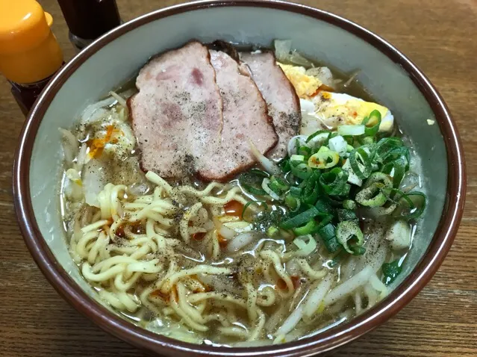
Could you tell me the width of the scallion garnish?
about 3.0 inches
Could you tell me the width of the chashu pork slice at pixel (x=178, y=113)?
about 1.8 inches
